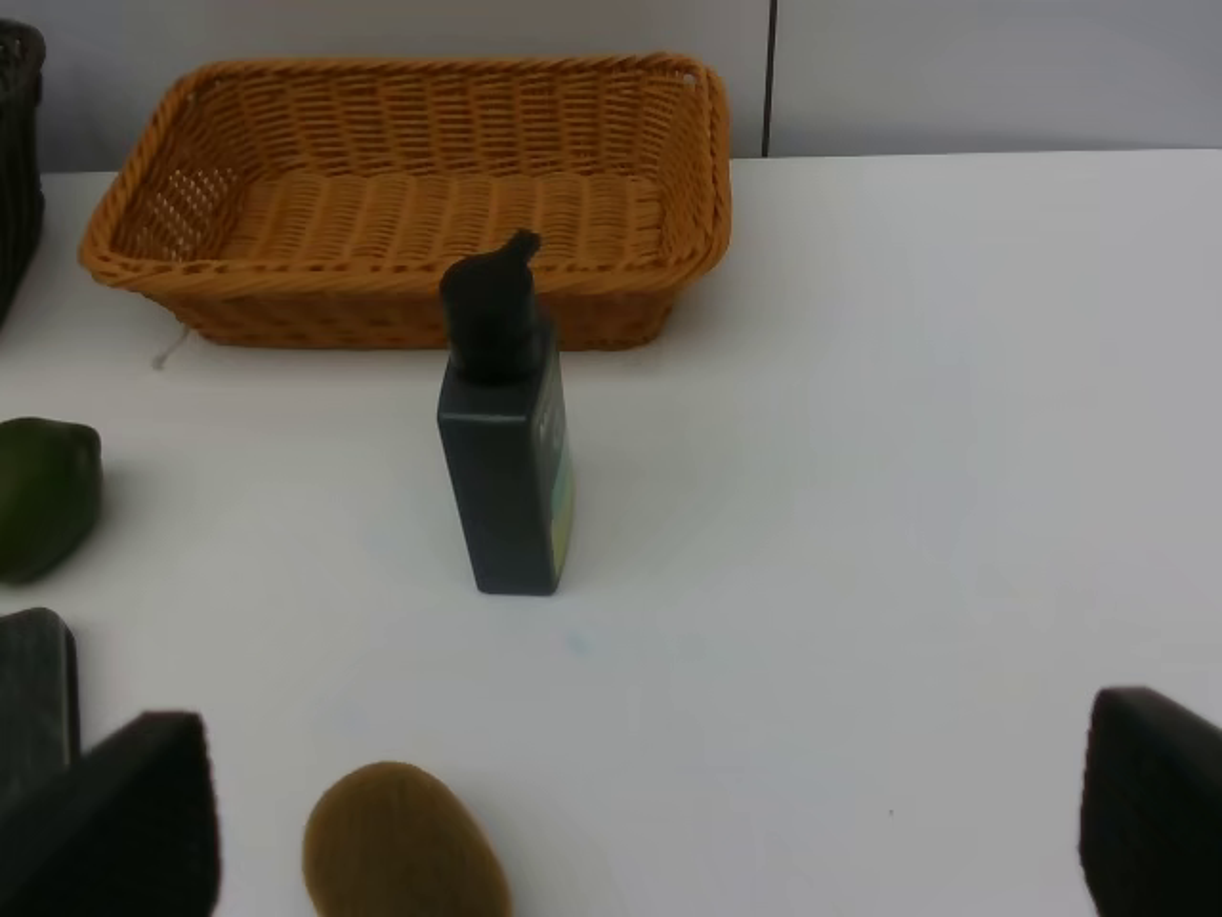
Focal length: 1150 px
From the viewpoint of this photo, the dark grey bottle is 387 mm away.
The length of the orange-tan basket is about 300 mm.
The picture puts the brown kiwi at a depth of 357 mm.
